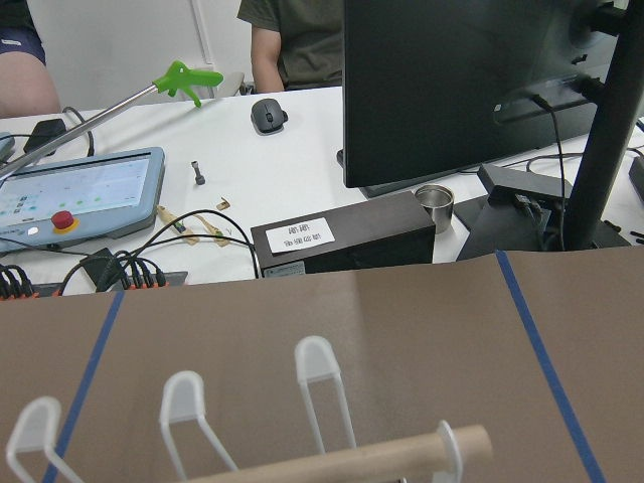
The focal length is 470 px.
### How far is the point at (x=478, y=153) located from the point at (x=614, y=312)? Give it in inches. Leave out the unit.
9.0

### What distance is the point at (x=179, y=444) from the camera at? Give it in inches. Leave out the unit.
14.3

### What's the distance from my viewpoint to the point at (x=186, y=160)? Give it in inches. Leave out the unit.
34.6

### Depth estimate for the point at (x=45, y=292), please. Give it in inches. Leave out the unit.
24.2

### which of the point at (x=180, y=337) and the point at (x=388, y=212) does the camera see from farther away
point at (x=388, y=212)

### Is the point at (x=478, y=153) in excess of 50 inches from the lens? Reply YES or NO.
NO.

